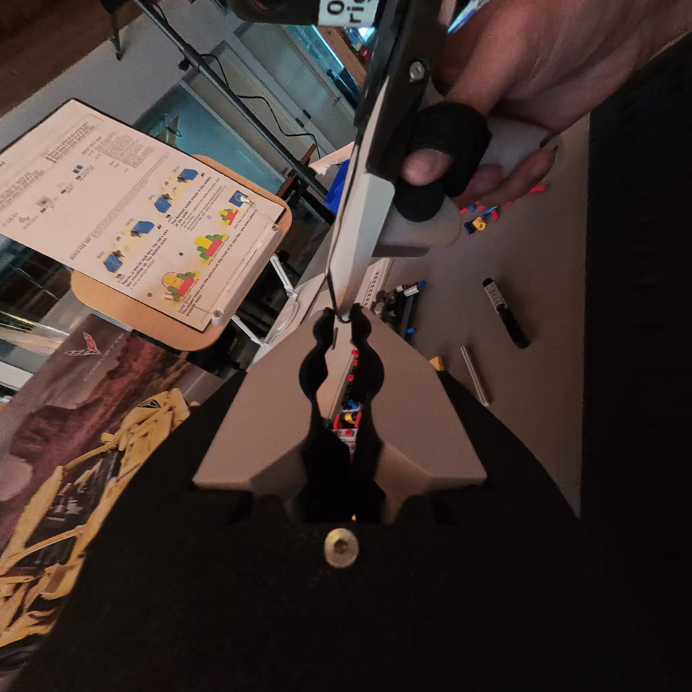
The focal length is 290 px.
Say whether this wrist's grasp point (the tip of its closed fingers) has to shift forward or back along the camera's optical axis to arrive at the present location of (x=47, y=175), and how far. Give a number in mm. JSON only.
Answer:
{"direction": "forward", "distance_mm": 334}

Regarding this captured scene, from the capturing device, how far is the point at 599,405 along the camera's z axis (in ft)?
0.424

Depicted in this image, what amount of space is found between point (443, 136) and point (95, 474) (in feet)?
1.537

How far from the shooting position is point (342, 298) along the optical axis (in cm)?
14.4

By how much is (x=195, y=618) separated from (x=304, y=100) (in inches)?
237.57

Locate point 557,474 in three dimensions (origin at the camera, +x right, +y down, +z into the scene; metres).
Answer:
(0.103, 0.063, 0.141)

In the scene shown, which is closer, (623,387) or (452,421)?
(452,421)

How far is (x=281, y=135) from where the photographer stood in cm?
437.7

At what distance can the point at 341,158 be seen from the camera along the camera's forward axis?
39.9 centimetres

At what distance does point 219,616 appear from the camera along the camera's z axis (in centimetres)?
4.2

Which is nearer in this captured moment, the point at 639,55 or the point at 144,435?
the point at 639,55

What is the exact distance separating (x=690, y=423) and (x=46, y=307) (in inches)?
183.83

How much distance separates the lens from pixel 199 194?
52.7cm

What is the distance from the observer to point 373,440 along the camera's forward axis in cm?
7.3

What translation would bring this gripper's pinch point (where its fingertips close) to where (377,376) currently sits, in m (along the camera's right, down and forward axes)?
(0.010, 0.025, -0.056)

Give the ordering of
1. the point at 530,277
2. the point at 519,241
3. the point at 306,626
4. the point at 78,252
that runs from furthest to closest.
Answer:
the point at 78,252 → the point at 519,241 → the point at 530,277 → the point at 306,626

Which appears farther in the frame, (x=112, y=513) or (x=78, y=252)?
(x=78, y=252)

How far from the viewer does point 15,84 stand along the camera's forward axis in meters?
2.708

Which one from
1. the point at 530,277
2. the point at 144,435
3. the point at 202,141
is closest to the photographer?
the point at 530,277

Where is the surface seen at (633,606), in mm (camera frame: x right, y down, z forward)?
(90, 82, 91)

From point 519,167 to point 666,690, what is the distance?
0.197 meters

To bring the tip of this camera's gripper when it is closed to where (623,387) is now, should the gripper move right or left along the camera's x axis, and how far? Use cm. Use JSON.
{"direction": "right", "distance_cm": 11.8}

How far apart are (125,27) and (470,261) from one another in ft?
17.318

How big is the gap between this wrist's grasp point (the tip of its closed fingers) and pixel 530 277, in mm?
156

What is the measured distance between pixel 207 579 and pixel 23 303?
15.149 ft

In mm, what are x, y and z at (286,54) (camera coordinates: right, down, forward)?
(-916, -4475, 4458)

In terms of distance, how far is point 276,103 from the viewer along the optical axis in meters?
4.314
